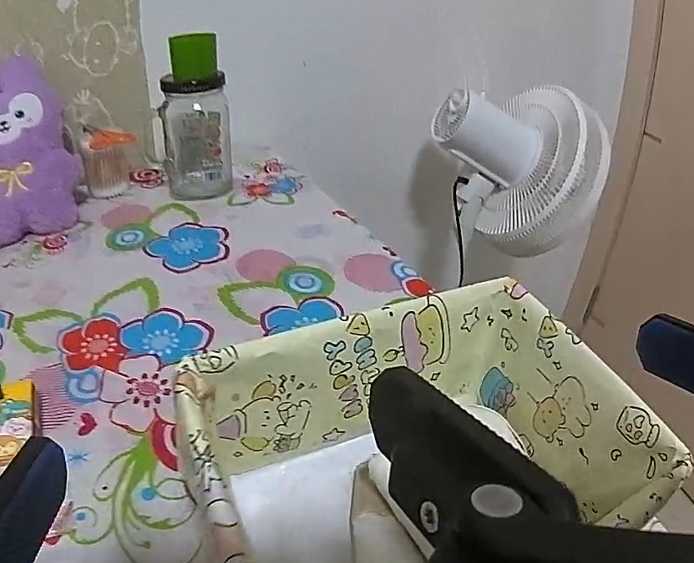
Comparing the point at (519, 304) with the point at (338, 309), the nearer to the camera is the point at (519, 304).
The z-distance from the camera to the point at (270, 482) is 26 centimetres.
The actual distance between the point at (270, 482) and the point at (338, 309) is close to 18 centimetres.
